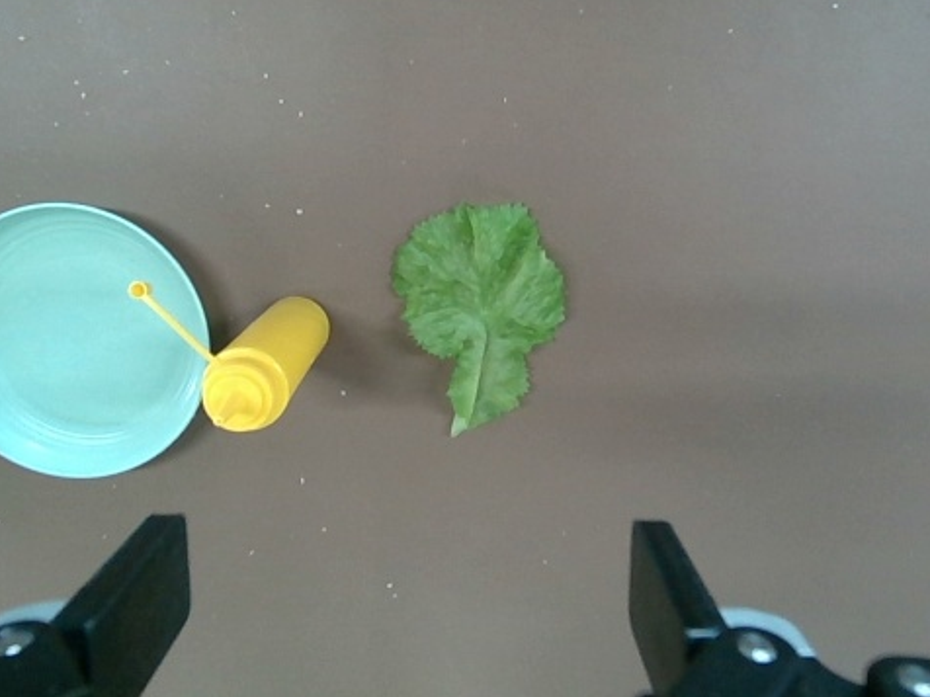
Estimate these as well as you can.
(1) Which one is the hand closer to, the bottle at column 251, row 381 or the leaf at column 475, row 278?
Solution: The bottle.
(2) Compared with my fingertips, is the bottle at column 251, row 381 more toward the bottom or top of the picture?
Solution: Top.
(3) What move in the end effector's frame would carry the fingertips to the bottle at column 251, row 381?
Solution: 10.0 cm left, 2.9 cm down and 23.2 cm forward.
